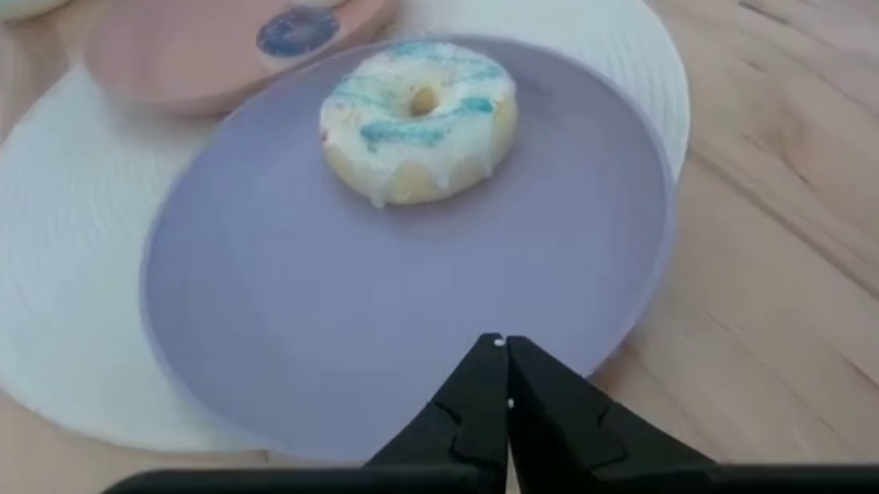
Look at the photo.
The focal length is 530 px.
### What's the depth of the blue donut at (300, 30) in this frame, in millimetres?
284 millimetres, roughly.

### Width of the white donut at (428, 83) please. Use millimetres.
Close to 78 millimetres.

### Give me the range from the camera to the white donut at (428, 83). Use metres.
Close to 0.222 metres.

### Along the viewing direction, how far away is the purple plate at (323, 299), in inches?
About 7.9 inches.

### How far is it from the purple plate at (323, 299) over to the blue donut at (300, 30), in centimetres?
They're about 16.6 centimetres apart.

